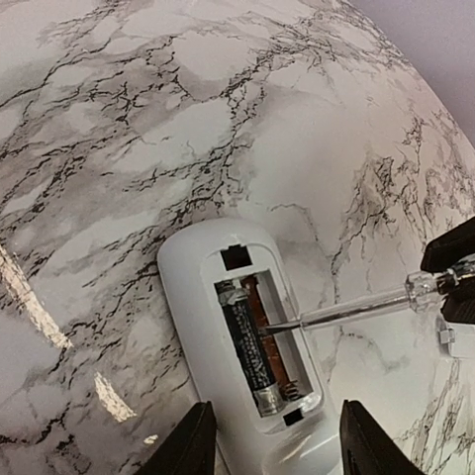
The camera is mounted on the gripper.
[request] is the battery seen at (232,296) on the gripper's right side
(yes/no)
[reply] no
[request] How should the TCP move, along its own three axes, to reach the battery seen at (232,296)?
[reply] left: 0.015 m, up: 0.028 m, forward: 0.026 m
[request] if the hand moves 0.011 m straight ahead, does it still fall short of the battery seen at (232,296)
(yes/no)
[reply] yes
